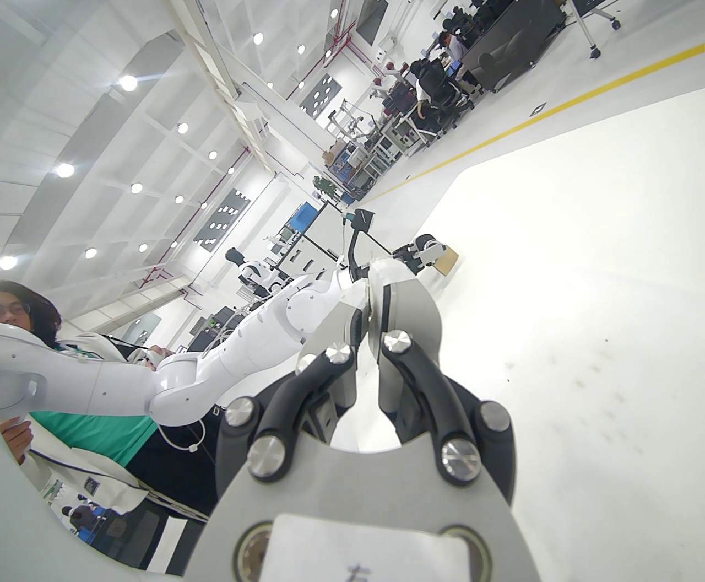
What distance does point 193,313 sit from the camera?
19.074 feet

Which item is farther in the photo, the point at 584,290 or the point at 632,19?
the point at 632,19

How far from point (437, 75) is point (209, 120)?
4042 millimetres

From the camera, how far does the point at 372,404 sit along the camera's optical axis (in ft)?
1.347

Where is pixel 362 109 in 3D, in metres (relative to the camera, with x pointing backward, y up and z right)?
(-6.028, 3.735, -0.003)

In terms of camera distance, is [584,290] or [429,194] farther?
[429,194]

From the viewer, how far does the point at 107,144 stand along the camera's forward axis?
124.52 inches

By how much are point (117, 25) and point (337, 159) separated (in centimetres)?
391.8

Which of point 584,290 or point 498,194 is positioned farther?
point 498,194

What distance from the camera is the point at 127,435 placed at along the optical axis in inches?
26.69

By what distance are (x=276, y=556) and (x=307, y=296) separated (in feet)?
1.343

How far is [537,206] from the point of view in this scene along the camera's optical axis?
0.379 meters

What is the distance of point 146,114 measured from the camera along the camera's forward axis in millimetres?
3443

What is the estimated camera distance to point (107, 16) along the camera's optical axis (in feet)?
7.108

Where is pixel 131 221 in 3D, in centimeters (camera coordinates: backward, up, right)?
(-454.7, 93.5, -423.6)

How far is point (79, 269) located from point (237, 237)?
287.2 centimetres

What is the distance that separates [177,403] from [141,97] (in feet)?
14.829

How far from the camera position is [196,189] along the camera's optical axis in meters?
5.743

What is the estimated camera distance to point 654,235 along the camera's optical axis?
0.734 ft

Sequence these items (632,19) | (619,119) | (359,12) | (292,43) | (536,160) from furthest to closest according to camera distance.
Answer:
(359,12) → (292,43) → (632,19) → (536,160) → (619,119)

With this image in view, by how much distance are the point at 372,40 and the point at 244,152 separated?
12.777 feet

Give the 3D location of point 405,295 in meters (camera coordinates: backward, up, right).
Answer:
(-0.103, -0.009, 0.017)

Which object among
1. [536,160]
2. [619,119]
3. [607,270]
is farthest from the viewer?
[536,160]
